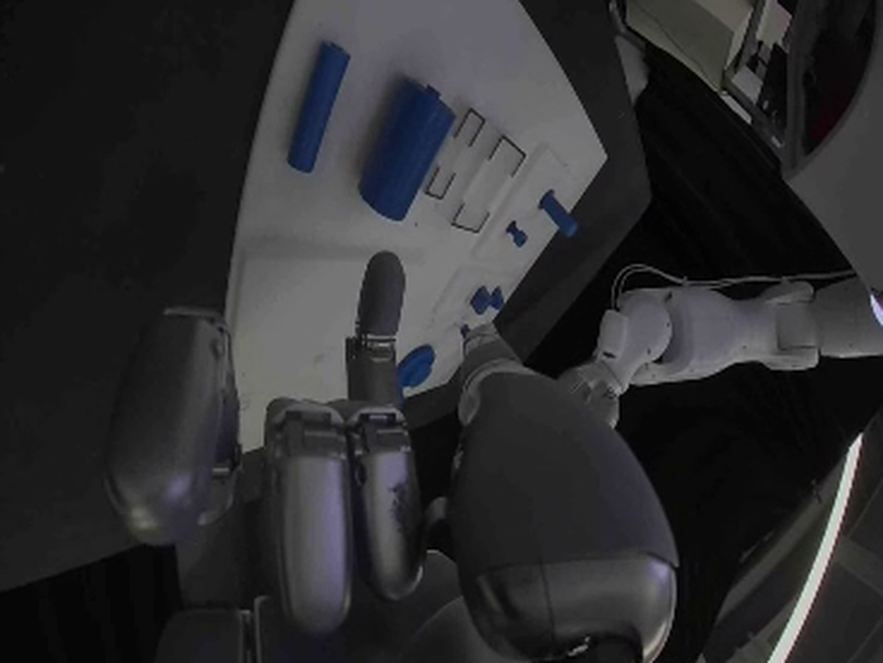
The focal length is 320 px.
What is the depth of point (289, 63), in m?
0.113
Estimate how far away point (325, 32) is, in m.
0.112
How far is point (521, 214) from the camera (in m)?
0.309
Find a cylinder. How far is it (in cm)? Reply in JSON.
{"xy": [418, 142], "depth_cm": 15.3}
